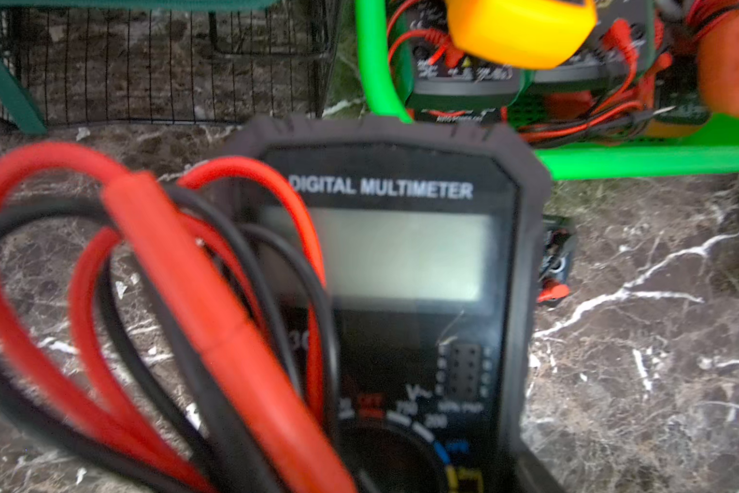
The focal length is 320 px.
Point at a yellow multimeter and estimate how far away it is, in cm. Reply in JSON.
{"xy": [519, 20], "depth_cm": 14.3}
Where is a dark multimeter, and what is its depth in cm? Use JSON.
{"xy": [426, 199], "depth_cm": 6.7}
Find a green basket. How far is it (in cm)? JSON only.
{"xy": [641, 159], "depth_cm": 20.0}
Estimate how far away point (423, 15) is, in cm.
19.7
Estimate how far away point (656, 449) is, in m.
0.304
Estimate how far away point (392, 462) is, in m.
0.070
